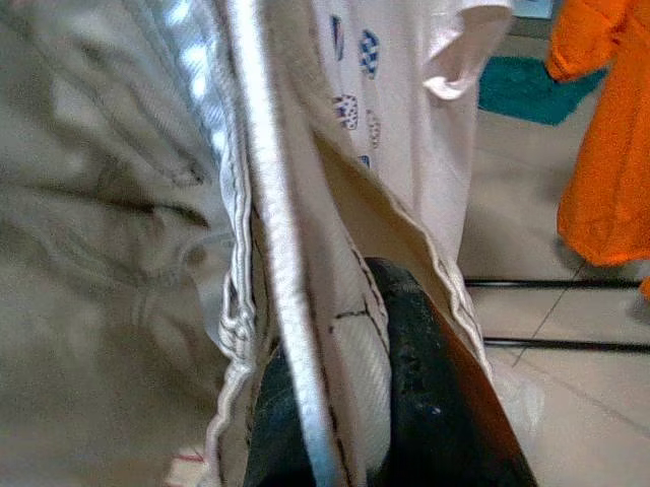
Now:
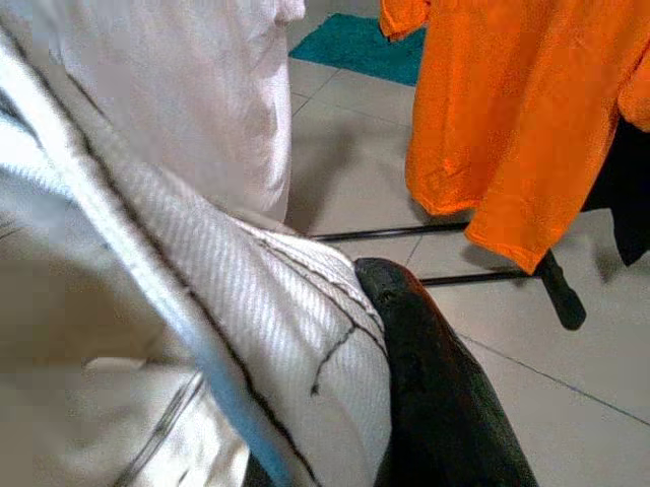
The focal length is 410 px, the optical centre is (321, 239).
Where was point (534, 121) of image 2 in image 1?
out of view
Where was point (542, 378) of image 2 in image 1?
out of view
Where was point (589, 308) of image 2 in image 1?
out of view
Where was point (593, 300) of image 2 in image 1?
out of view
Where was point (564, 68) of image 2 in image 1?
out of view
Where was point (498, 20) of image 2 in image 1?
out of view
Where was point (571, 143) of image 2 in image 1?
out of view
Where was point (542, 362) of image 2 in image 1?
out of view
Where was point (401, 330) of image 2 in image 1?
on the gripper
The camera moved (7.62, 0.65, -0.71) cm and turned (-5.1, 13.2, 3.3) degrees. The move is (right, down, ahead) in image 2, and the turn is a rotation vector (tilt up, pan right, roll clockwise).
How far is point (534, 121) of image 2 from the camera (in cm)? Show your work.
In image 1: out of view, so can't triangulate
Depth ≈ 49.5 cm
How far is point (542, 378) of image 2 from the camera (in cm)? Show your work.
In image 1: out of view, so can't triangulate
Depth ≈ 69.6 cm
